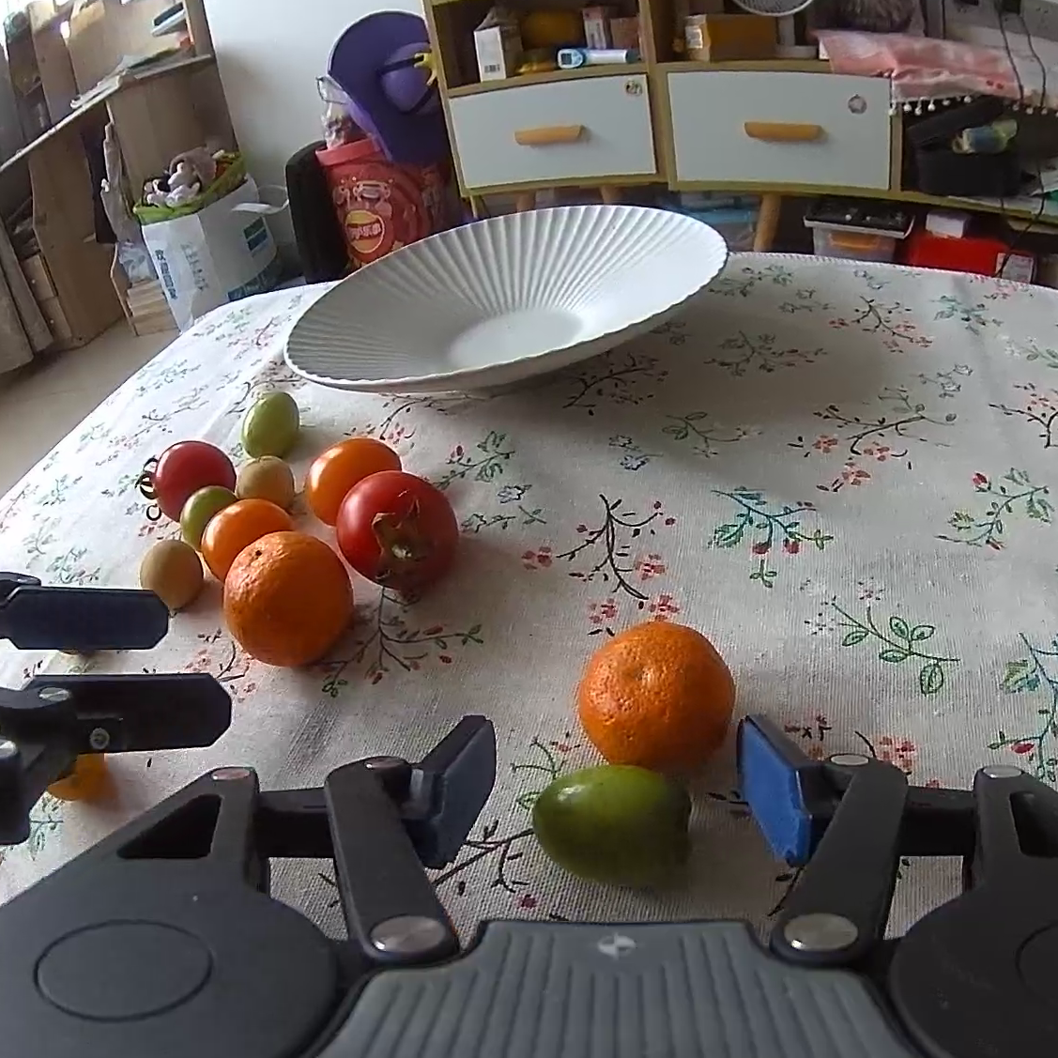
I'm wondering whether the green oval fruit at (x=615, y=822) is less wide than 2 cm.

No

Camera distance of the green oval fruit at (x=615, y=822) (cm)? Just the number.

13.5

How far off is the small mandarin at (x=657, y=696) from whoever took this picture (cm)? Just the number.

15.1

